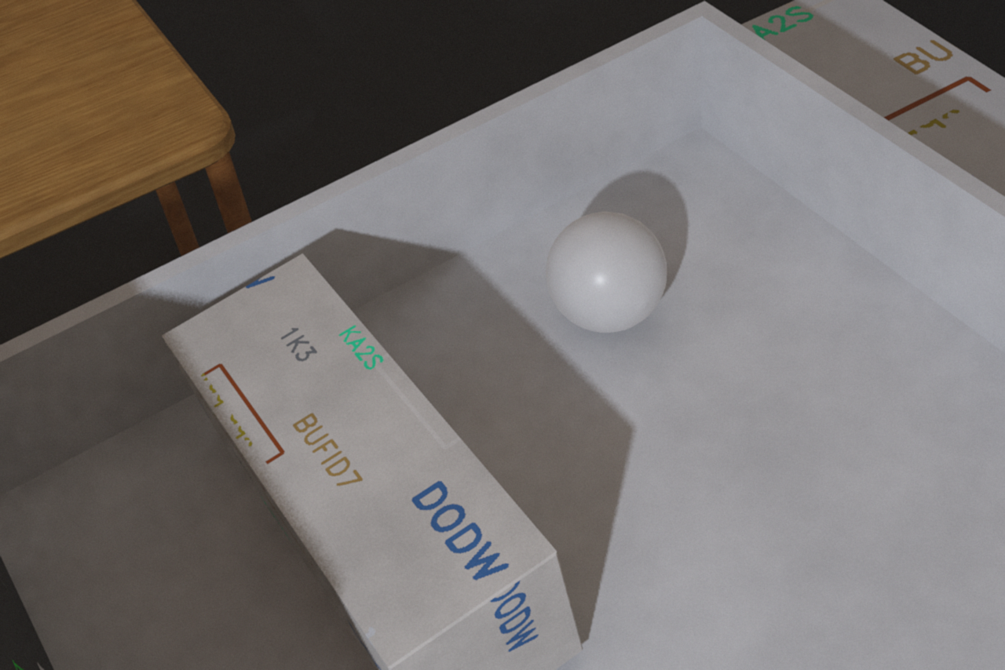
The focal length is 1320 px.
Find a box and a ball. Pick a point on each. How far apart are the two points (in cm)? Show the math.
Box: at (374, 484), depth ≈ 48.9 cm
Ball: at (606, 272), depth ≈ 59.2 cm
Gap across the image ≈ 12.6 cm
Depth gap = 59.2 - 48.9 = 10.3 cm
Total distance = √(gap across the image² + depth gap²) = √(12.6² + 10.3²) = 16.3 cm
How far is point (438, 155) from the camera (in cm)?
63.2
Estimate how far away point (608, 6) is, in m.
2.21
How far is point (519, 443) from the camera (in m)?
0.59
